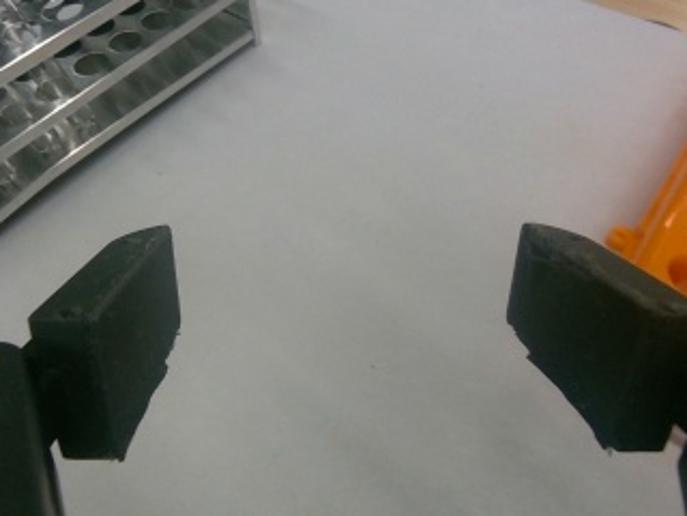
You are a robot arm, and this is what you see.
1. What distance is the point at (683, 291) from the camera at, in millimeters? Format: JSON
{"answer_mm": 170}
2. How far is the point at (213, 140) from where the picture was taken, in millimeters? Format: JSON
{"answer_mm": 267}
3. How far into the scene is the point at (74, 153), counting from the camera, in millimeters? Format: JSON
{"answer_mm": 241}
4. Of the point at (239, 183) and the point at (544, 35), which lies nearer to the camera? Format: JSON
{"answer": "point at (239, 183)"}
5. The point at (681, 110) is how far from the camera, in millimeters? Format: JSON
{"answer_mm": 282}
